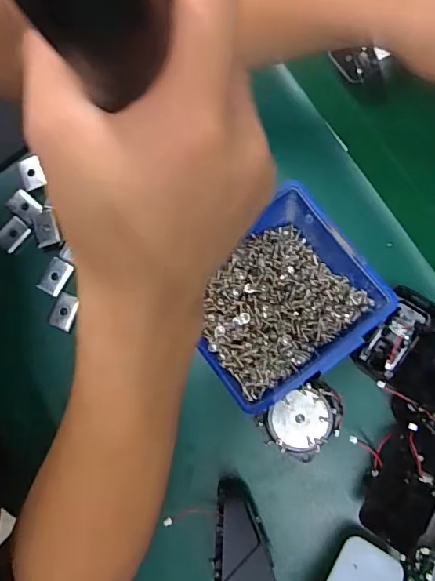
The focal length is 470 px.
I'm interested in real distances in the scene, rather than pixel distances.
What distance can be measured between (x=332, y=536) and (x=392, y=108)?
33.4 centimetres

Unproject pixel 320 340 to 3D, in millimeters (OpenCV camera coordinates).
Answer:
(70, 34, 313)

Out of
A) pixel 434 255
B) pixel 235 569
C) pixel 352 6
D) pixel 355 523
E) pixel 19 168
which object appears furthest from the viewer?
pixel 19 168

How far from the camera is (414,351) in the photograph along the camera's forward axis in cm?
32.5

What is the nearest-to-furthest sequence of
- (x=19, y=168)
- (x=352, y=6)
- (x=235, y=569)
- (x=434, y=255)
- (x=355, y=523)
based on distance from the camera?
1. (x=352, y=6)
2. (x=235, y=569)
3. (x=355, y=523)
4. (x=434, y=255)
5. (x=19, y=168)

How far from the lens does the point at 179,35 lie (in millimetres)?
144

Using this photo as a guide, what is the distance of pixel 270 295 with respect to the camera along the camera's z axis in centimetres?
32.9

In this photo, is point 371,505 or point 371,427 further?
point 371,427

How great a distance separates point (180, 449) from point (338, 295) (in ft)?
0.53

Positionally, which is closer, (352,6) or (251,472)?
(352,6)

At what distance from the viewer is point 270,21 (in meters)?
0.27

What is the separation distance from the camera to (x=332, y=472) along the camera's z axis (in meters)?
0.33

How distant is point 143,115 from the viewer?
15.2 cm

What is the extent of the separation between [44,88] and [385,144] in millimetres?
299

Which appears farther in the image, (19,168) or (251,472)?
(19,168)

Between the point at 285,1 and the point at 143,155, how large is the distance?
0.17m

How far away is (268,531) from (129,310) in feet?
0.73

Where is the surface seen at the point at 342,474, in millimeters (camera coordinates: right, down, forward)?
(91, 133, 326)

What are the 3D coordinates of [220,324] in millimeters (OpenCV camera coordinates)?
(3, 23, 321)

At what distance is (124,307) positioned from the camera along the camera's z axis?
18.8cm

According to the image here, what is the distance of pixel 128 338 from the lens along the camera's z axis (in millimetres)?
193

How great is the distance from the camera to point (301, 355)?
30.8 centimetres

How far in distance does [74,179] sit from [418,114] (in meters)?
0.31
